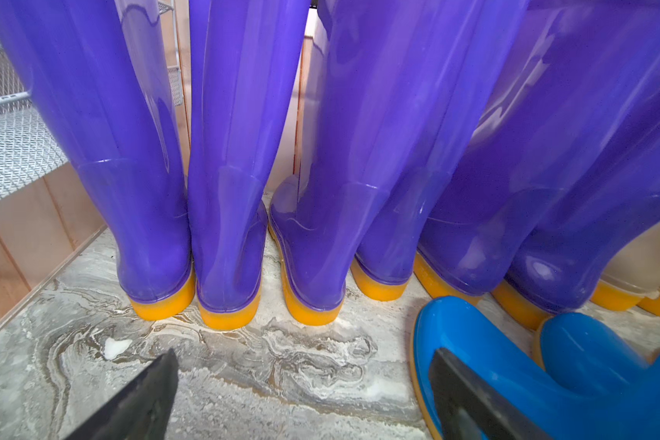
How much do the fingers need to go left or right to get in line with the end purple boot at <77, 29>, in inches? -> Left: 4.0 inches.
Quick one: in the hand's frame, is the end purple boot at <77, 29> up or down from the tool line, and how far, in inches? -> Up: 4.1 inches.
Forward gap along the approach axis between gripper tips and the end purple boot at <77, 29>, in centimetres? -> Roughly 7.6 centimetres.
